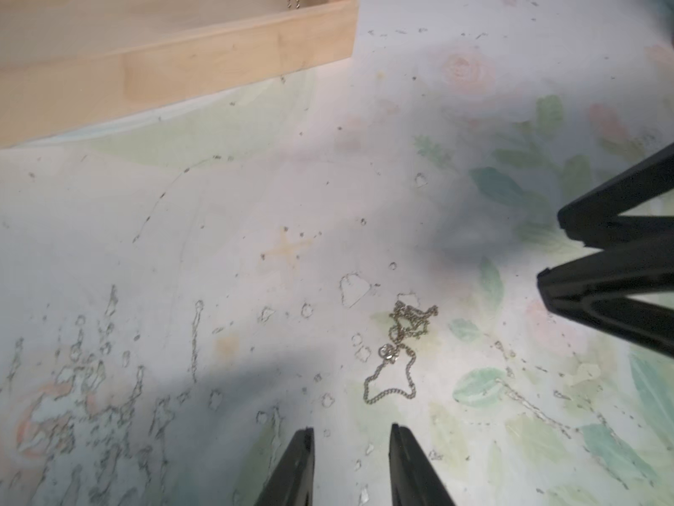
Operator: Of the point at (x=311, y=229) and the point at (x=593, y=55), which lies nearer to the camera? Answer in a sentence.
Robot: Comparing how far the point at (x=311, y=229) and the point at (x=593, y=55) are from the camera, the nearer is the point at (x=311, y=229).
Operator: Of the point at (x=501, y=73) and the point at (x=333, y=35), which lies nearer to the camera? Answer in a sentence.
Robot: Comparing how far the point at (x=501, y=73) and the point at (x=333, y=35) are from the camera, the nearer is the point at (x=333, y=35).
Operator: Of the point at (x=292, y=140) and the point at (x=36, y=380), which lies nearer to the camera? Answer in a sentence.
Robot: Comparing how far the point at (x=292, y=140) and the point at (x=36, y=380) are from the camera, the nearer is the point at (x=36, y=380).
Operator: Depth reading at the point at (x=277, y=133)? Use centimeters. Answer in a sentence.
Robot: The point at (x=277, y=133) has a depth from the camera of 21.5 cm.
